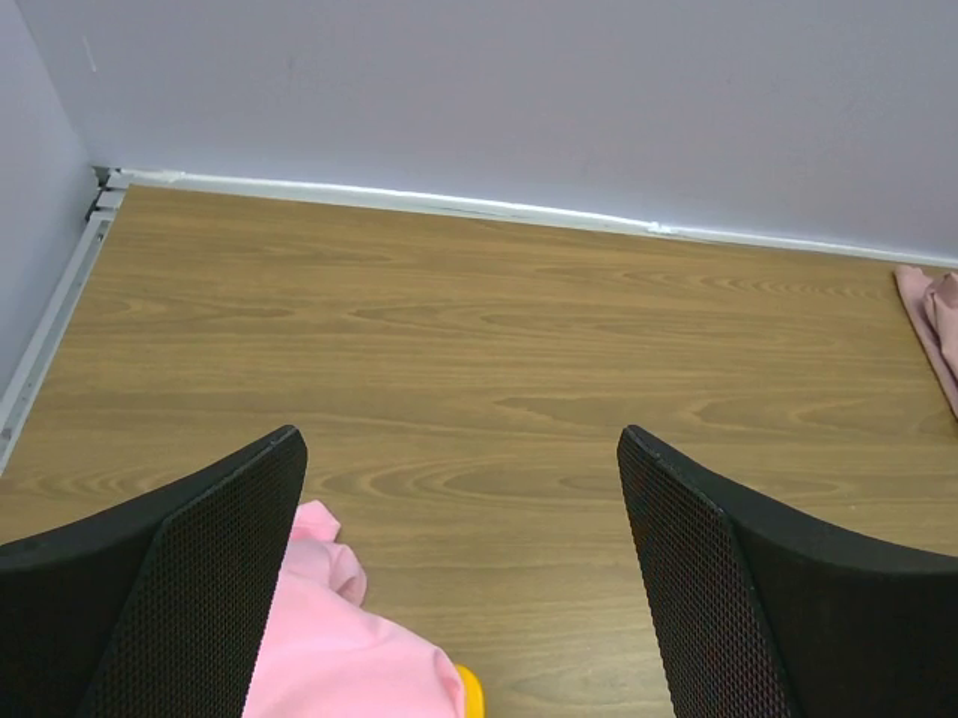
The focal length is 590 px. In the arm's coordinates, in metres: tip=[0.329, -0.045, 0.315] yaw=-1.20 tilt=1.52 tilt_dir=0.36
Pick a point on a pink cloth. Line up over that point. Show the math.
Pink cloth: pixel (334, 658)
Going straight down, the gripper lands at: (402, 633)
Gap right in the image ≈ -0.034 m
Gap up in the image ≈ -0.016 m
Image right, in the arm's axes = (cos(yaw), sin(yaw)) = (cos(-1.20), sin(-1.20)) = (0.362, -0.932)
Image up, in the arm's axes = (-sin(yaw), cos(yaw)) = (0.932, 0.362)
Move = gap right × image right + gap up × image up = -0.034 × (0.362, -0.932) + (-0.016) × (0.932, 0.362) = (-0.027, 0.026) m
New position = tip + move = (0.329, -0.045) + (-0.027, 0.026) = (0.302, -0.019) m
Distance to move = √((-0.027)² + 0.026²) = 0.037 m
Lined up already (within 0.02 m)? 0.037 ≥ 0.02, so no
